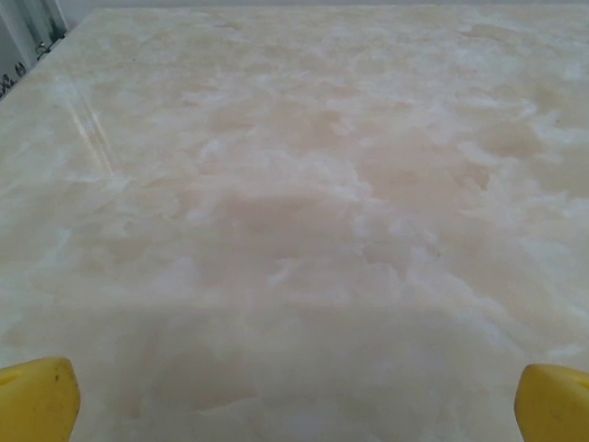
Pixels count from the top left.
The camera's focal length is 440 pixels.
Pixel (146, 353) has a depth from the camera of 18cm.
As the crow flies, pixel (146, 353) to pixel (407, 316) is 11cm.
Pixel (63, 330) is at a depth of 19cm.
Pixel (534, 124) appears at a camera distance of 27cm.
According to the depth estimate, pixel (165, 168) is 26cm from the camera.
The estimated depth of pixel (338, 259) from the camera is 21cm.
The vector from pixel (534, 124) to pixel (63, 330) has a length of 28cm.
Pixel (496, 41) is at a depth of 34cm.
